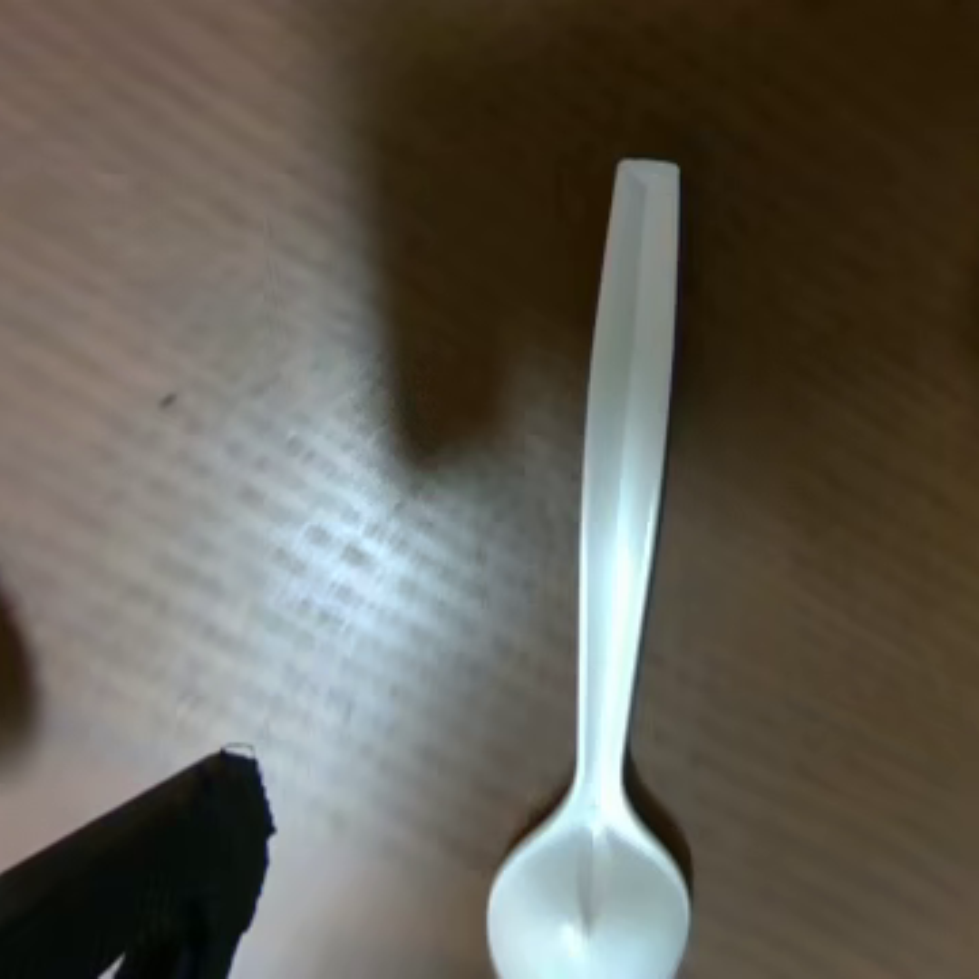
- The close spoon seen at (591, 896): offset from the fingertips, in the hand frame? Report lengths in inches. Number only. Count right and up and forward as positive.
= [-0.2, -2.5, 1.6]
